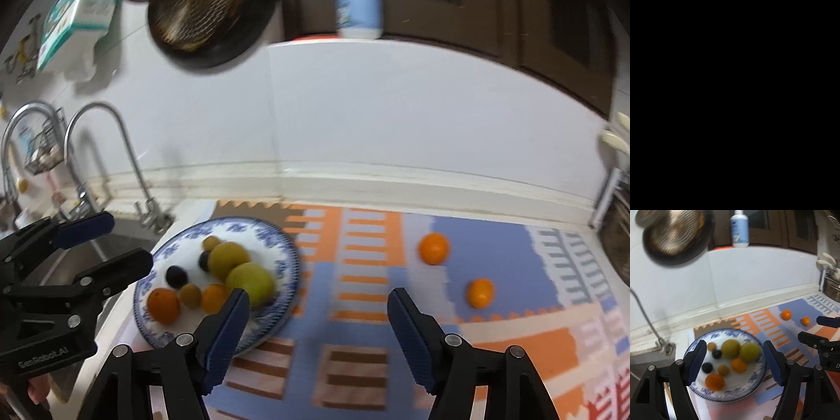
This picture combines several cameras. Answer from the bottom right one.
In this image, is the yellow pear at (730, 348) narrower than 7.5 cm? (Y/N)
Y
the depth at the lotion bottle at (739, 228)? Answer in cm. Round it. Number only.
26
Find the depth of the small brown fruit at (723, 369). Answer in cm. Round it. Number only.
21
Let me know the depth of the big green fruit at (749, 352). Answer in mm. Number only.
216
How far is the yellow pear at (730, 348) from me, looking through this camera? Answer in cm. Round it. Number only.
23
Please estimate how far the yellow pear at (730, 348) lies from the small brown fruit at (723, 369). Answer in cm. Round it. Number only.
5
